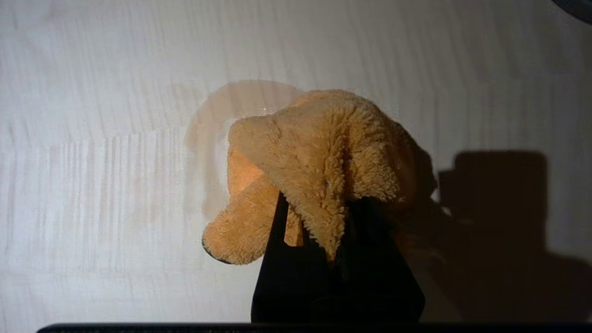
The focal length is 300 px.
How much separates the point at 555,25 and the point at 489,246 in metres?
0.16

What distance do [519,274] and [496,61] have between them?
15.0 centimetres

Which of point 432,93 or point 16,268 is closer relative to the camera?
point 432,93

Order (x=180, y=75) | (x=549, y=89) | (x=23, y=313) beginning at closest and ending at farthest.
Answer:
(x=549, y=89) → (x=180, y=75) → (x=23, y=313)

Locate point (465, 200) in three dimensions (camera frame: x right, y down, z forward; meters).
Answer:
(0.122, 0.024, 0.214)

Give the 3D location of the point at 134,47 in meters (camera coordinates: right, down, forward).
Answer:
(-0.157, -0.116, 0.287)

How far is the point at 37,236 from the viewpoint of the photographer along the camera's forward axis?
1.034 feet

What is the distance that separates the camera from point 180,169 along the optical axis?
0.895 ft

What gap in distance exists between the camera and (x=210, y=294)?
263 mm

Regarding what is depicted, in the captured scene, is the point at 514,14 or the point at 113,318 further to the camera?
the point at 113,318

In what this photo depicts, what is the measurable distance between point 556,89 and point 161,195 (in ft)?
1.06

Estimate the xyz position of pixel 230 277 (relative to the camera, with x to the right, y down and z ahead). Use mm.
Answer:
(-58, 95, 259)

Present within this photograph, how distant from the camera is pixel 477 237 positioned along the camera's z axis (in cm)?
21.2

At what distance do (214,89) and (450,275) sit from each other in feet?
0.79

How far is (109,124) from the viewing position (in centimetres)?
29.3

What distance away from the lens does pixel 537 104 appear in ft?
0.67

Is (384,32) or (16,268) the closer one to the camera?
(384,32)

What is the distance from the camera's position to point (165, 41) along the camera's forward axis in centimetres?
27.8

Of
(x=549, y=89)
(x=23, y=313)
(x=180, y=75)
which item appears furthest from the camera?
(x=23, y=313)

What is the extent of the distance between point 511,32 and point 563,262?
0.529ft

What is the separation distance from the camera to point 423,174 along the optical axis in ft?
0.72

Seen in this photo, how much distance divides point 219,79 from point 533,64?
0.24 m

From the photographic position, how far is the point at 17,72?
0.33 meters
